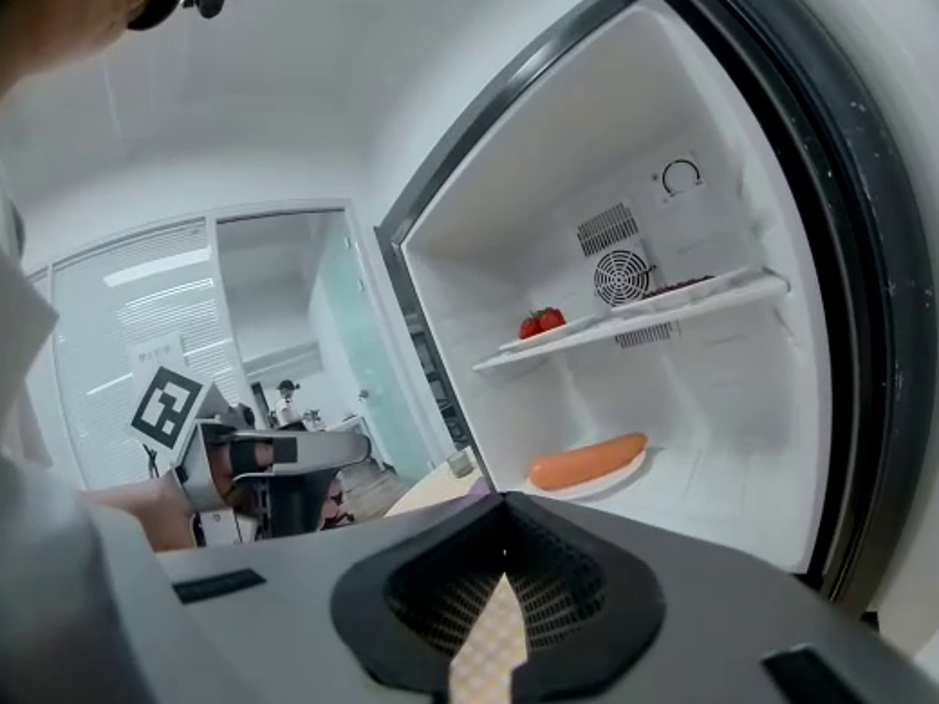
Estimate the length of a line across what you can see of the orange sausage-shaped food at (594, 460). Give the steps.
Real size ~ 16.2 cm
Endpoints: (529, 478), (643, 448)
Size in pixels = sqrt((643 - 529)**2 + (478 - 448)**2) = 118 px
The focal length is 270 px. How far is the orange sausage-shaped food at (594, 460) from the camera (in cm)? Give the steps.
Distance = focal length * real size / size in pixels = 270 * 16.2 / 118 = 37.1 cm
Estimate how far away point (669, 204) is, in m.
0.267
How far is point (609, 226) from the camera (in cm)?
32.5
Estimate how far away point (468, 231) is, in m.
0.329
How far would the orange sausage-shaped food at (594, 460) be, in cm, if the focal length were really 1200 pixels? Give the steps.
Distance = focal length * real size / size in pixels = 1200 * 16.2 / 118 = 164.7 cm
